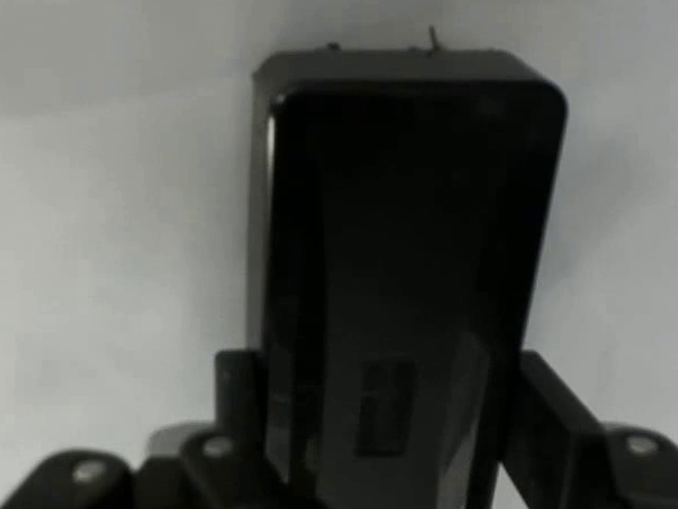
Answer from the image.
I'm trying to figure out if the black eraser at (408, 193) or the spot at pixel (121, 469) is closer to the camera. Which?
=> The spot at pixel (121, 469).
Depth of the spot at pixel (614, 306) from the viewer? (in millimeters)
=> 211 mm.
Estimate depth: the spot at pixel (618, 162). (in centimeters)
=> 19.3 cm.
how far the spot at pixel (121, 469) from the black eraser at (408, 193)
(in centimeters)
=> 6.6 cm.
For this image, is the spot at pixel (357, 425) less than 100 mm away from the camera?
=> Nope.
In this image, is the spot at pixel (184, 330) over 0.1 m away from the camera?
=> Yep.
